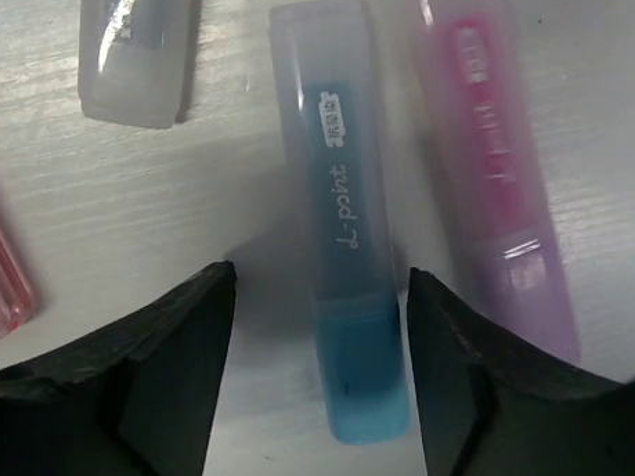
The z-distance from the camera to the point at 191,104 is 5.4 inches.
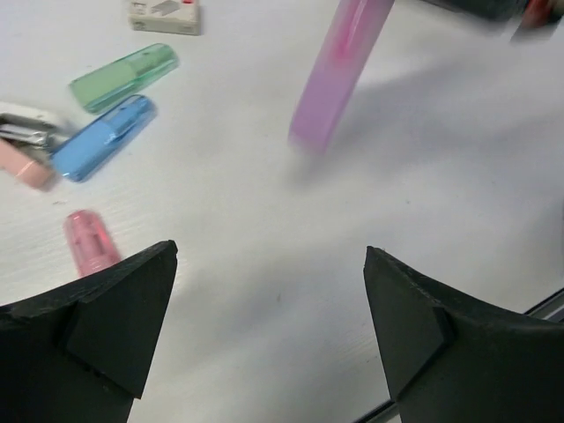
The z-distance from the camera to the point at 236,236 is 10.7 inches.
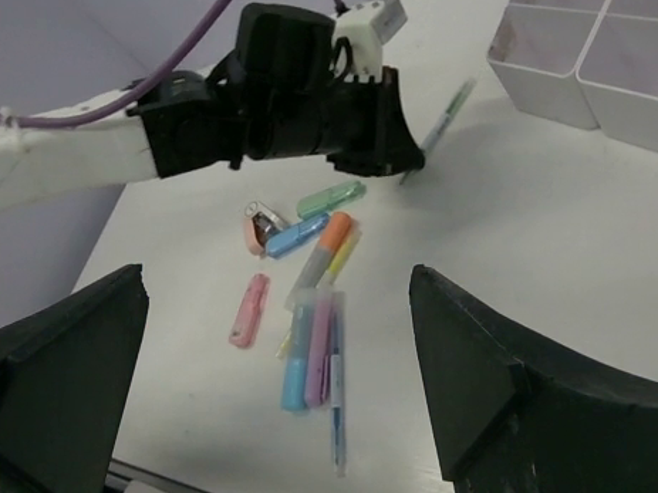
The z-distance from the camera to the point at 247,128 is 16.1 inches.
